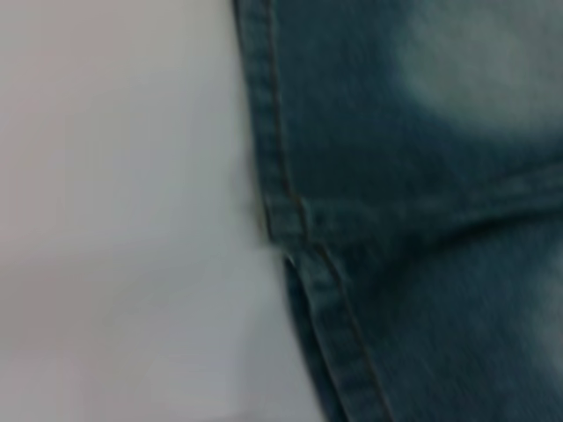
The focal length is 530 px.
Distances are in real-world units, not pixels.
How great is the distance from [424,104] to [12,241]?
0.712 feet

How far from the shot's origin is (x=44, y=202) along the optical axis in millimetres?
267

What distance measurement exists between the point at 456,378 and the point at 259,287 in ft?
0.306

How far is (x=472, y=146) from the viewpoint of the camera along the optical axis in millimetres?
271

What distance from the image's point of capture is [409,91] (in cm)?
28.3

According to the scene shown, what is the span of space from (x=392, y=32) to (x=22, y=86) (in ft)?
0.664

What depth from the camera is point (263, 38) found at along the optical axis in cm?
29.5

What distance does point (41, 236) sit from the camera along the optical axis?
26.1cm

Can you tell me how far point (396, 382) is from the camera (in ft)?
0.748

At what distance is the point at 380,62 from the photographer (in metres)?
0.289

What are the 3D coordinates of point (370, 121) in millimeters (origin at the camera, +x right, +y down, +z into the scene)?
(49, -48, 278)

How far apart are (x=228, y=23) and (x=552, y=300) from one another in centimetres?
21.5

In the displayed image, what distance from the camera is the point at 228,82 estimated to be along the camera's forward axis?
0.287m

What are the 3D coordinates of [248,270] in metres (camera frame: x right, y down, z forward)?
(-0.013, 0.027, 0.252)

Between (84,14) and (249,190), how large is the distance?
14.2cm

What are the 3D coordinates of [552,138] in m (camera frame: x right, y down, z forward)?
(0.138, -0.038, 0.270)

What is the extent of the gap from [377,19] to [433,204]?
114 mm

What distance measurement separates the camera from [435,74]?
0.937 feet
